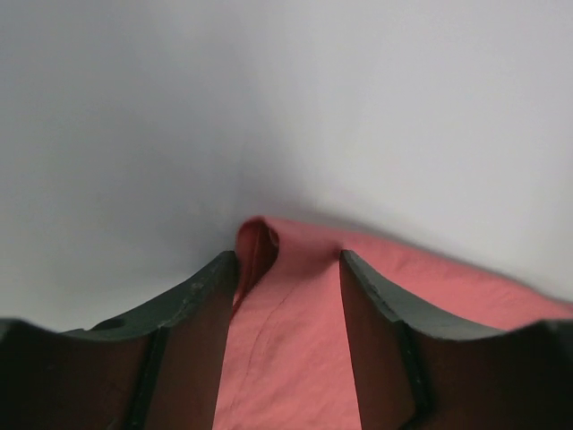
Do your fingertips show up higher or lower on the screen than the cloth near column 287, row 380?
higher
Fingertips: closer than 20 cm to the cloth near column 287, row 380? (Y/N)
Y
